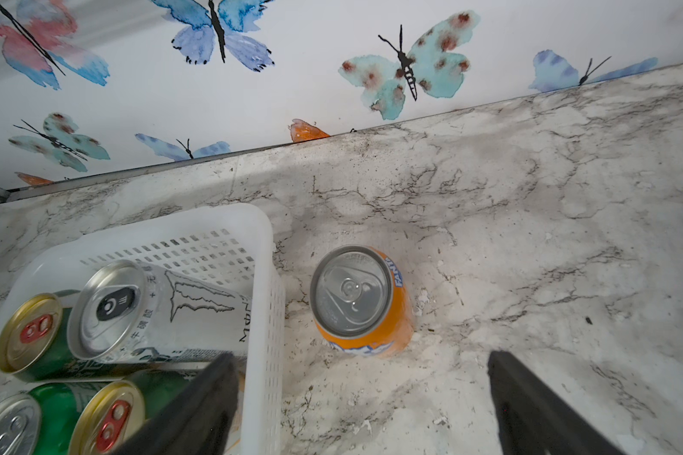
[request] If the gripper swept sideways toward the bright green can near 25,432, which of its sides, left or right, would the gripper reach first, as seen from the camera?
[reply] right
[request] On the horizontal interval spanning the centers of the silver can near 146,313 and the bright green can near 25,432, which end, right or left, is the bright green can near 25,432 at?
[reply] left
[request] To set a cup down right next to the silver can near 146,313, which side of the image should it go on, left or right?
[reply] left
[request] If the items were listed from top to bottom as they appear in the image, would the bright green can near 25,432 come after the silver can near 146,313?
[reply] yes
